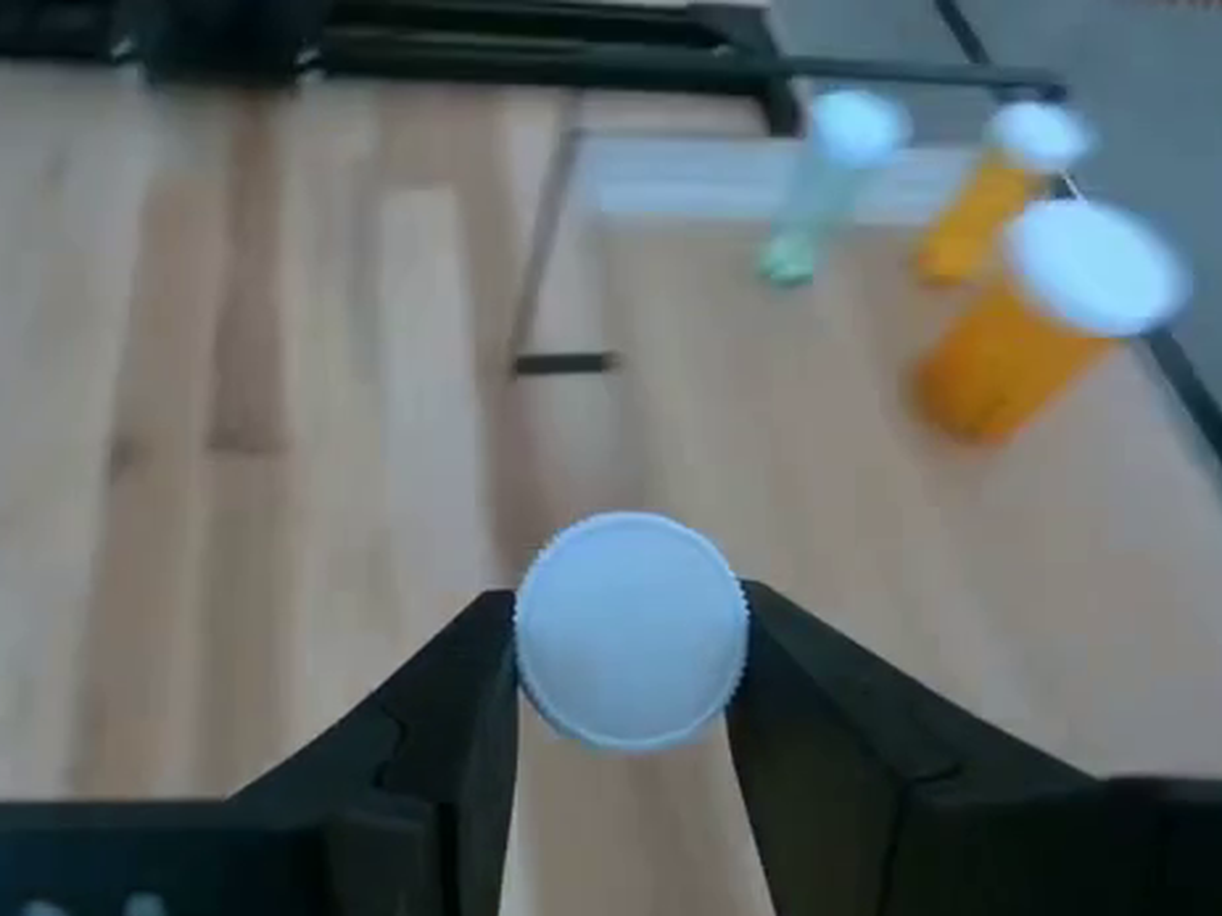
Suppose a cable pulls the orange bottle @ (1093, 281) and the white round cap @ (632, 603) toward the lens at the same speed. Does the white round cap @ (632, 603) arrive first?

yes

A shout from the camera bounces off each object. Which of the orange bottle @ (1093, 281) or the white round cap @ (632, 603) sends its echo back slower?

the orange bottle

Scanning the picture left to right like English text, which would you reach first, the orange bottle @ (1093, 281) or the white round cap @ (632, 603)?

the white round cap

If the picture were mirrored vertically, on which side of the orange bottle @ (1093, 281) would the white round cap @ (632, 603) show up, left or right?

left

